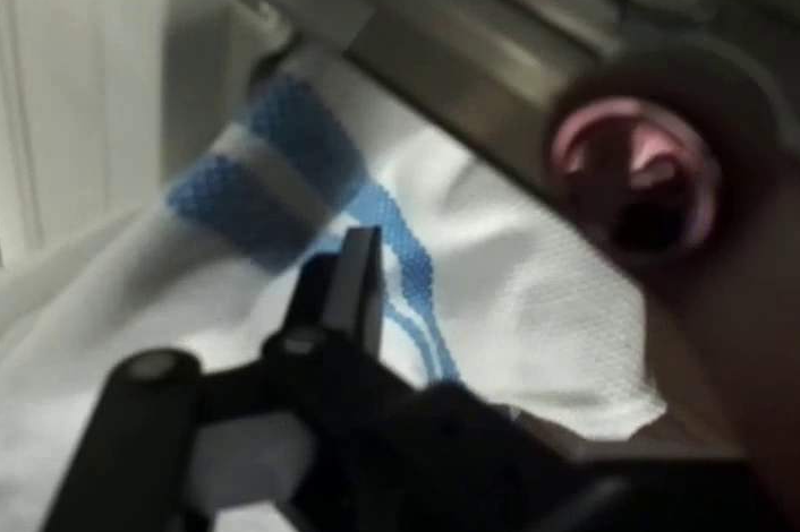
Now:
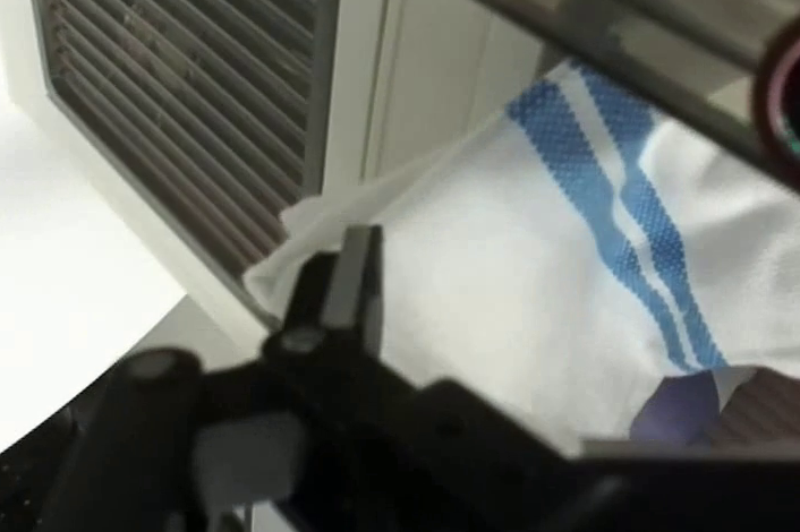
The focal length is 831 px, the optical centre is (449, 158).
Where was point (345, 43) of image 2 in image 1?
out of view
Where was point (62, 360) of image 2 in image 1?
out of view
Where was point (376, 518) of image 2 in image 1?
on the gripper
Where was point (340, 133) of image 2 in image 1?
out of view
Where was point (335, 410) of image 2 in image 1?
on the gripper
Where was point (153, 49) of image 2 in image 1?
out of view
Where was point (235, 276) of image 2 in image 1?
out of view
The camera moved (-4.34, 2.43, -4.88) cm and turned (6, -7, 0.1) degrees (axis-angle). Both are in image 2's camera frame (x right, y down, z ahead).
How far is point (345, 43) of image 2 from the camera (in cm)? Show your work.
In image 1: out of view, so can't triangulate
Depth by eye: about 21.4 cm
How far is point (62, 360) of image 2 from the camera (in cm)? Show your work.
In image 1: out of view, so can't triangulate
Depth by eye: about 59.0 cm
